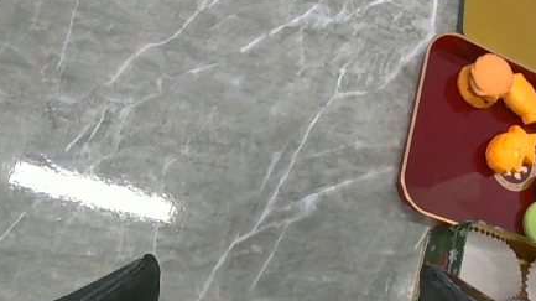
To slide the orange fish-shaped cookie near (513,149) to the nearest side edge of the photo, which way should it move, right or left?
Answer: right
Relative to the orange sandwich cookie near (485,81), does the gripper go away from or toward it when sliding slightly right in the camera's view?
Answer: toward
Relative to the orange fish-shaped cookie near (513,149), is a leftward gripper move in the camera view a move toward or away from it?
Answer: away from
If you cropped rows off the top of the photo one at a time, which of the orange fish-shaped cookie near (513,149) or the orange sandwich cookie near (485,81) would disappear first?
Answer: the orange sandwich cookie
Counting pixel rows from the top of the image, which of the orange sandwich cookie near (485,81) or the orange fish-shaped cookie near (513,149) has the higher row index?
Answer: the orange fish-shaped cookie
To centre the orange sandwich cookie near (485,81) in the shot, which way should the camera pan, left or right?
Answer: right
